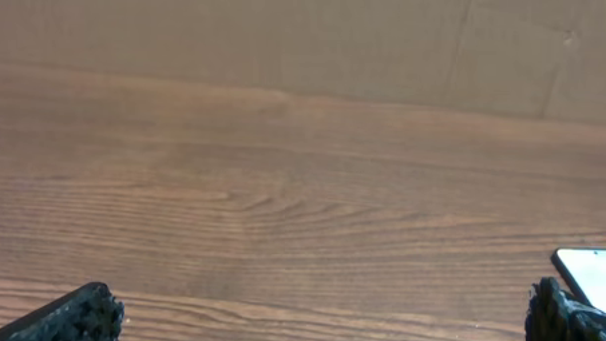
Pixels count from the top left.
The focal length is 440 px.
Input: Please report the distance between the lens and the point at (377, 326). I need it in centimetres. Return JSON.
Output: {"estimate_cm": 29.5}
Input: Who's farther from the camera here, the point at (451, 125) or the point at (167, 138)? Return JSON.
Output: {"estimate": "point at (451, 125)"}
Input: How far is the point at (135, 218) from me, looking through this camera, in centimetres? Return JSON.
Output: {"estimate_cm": 37.3}
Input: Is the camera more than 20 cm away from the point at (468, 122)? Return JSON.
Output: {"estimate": true}
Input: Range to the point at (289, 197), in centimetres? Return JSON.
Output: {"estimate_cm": 41.1}
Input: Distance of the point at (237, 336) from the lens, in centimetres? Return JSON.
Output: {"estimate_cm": 28.4}
